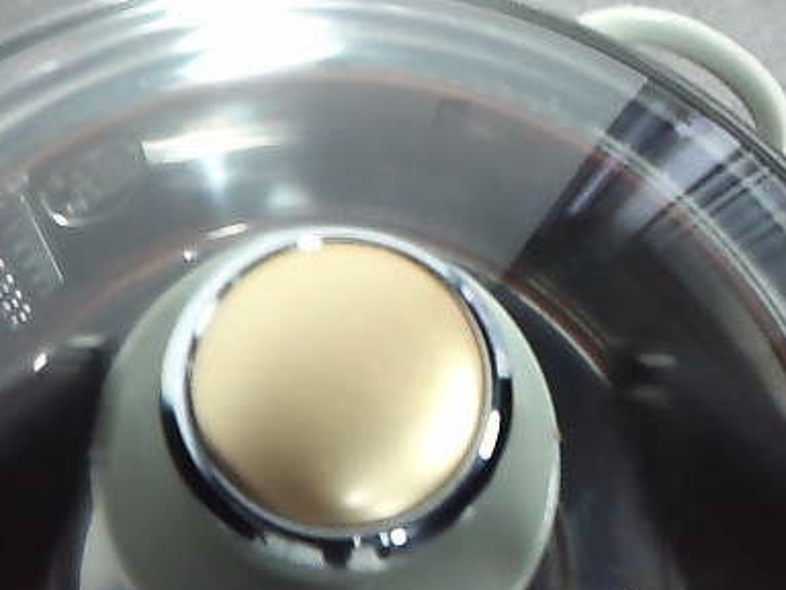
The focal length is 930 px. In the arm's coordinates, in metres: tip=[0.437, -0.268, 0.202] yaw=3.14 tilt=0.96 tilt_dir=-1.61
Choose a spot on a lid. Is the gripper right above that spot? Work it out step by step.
Lid: pixel (21, 205)
Where the gripper would land: (360, 365)
Gap right in the image ≈ -0.075 m
Gap up in the image ≈ 0.064 m
Image right, in the arm's axes = (cos(yaw), sin(yaw)) = (cos(3.14), sin(3.14)) = (-1.000, 0.002)
Image up, in the arm's axes = (-sin(yaw), cos(yaw)) = (-0.002, -1.000)
Move = gap right × image right + gap up × image up = -0.075 × (-1.000, 0.002) + 0.064 × (-0.002, -1.000) = (0.075, -0.064) m
New position = tip + move = (0.437, -0.268) + (0.075, -0.064) = (0.512, -0.332) m
Length of the move = √(0.075² + (-0.064)²) = 0.099 m
Lined up (within 0.02 m)? 0.099 ≥ 0.02, so no
